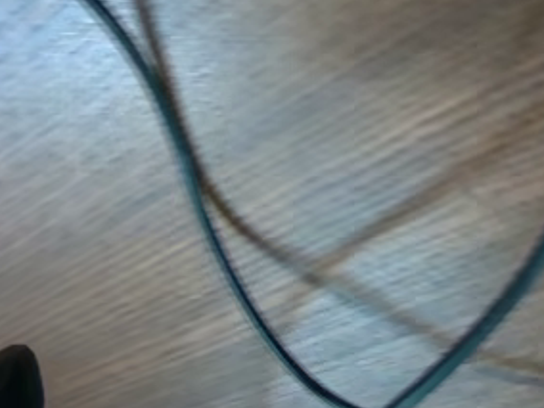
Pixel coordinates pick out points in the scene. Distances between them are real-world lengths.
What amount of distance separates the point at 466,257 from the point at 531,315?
1.02 inches

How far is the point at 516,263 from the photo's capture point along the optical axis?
15.4cm

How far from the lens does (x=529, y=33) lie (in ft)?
0.393

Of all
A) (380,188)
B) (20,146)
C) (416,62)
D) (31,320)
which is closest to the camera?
(416,62)

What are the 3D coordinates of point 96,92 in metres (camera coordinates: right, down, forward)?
(-0.042, -0.027, 0.156)

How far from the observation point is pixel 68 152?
0.169 meters

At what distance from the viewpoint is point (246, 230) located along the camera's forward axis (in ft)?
0.557

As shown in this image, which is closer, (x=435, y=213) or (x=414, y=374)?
(x=435, y=213)

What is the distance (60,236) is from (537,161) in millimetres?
133

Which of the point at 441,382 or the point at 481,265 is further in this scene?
the point at 441,382

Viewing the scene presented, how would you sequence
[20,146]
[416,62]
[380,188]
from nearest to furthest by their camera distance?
1. [416,62]
2. [380,188]
3. [20,146]

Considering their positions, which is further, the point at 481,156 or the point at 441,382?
the point at 441,382

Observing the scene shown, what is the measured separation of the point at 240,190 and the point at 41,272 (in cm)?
7.5

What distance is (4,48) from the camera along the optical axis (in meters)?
0.155

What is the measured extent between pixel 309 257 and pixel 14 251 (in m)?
0.090

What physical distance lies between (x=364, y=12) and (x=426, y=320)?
0.294ft

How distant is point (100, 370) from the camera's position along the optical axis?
22.1 centimetres

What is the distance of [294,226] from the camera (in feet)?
0.541

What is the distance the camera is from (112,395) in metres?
0.228

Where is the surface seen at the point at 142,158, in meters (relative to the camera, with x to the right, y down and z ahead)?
(-0.032, -0.012, 0.164)

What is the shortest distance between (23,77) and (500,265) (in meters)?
0.128

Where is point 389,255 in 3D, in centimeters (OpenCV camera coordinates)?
(3.1, 1.3, 16.3)

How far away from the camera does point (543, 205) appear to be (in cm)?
14.2
